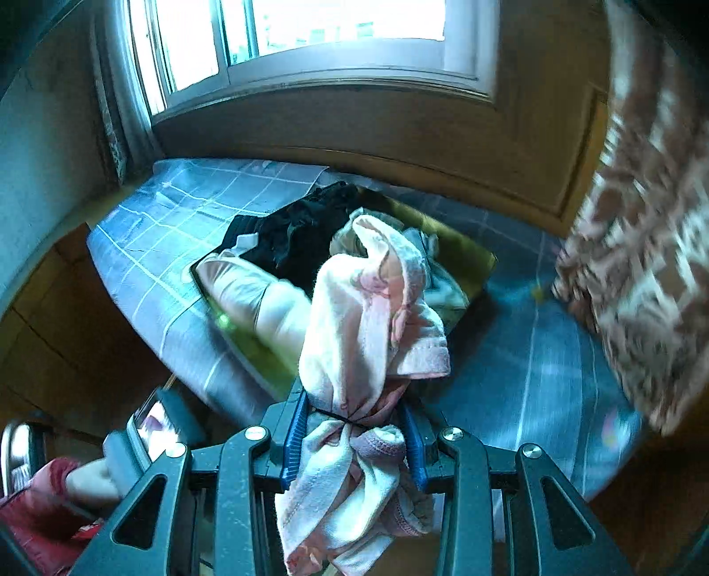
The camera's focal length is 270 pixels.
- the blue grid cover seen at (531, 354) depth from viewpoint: 0.263 meters
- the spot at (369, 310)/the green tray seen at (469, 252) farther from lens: The green tray seen at (469, 252)
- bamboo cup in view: No
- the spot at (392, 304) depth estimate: 0.099 meters
